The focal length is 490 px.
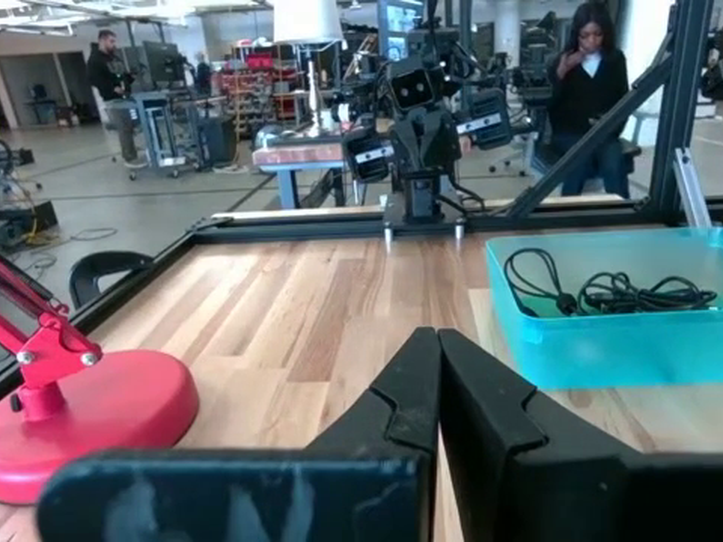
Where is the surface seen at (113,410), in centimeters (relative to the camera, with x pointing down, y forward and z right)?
(10.4, 37.4, -18.4)

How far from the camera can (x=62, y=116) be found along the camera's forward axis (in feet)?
16.367

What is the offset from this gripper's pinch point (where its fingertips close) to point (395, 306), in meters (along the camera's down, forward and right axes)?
(0.020, 0.445, 0.022)

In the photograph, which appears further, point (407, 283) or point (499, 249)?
point (407, 283)

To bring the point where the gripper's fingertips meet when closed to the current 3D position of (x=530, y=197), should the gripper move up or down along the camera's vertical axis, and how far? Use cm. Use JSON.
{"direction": "up", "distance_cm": 13.6}

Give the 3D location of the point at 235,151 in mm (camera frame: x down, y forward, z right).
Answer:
(-1188, 4930, -1237)

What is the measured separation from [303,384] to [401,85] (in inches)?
13.72

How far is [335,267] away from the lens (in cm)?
68.4

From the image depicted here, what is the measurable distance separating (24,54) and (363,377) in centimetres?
570.7

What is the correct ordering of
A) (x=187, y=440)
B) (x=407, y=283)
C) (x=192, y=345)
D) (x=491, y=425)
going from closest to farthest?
(x=491, y=425) → (x=187, y=440) → (x=192, y=345) → (x=407, y=283)

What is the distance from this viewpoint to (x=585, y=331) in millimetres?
357

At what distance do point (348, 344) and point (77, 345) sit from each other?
228 millimetres

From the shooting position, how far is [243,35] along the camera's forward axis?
4582 millimetres

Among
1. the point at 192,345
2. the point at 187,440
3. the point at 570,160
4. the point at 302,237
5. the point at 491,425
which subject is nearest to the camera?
the point at 491,425

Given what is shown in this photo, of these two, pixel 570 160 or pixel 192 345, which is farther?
pixel 570 160

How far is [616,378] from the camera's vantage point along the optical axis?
1.229 feet

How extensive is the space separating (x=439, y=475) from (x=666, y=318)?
0.667ft

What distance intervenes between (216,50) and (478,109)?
475.7cm

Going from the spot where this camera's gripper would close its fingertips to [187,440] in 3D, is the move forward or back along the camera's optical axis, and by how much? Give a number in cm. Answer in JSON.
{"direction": "forward", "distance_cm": 26.8}

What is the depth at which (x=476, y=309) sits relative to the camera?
526 millimetres

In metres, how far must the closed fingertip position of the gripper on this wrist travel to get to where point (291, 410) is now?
0.311

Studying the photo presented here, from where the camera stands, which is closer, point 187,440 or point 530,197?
point 187,440

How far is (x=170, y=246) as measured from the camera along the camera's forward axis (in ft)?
2.539

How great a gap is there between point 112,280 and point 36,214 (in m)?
4.274

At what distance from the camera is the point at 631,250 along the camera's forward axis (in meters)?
0.519

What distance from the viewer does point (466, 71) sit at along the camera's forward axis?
0.608 metres

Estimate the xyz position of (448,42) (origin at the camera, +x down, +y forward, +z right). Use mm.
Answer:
(-291, 616, 111)
